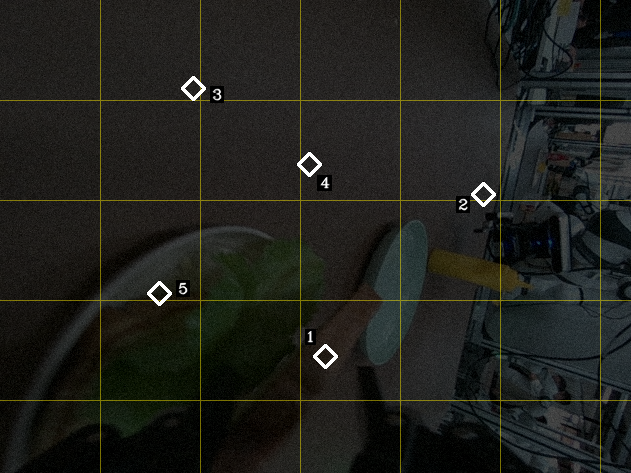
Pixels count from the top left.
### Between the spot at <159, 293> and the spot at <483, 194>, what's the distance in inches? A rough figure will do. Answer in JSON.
{"answer_in": 42}

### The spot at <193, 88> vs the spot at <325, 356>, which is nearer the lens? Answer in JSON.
{"answer": "spot at <325, 356>"}

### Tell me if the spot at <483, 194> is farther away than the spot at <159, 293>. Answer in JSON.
{"answer": true}

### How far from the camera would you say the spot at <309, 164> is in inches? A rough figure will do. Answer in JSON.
{"answer_in": 13}

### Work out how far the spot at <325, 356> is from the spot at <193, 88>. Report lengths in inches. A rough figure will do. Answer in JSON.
{"answer_in": 6}

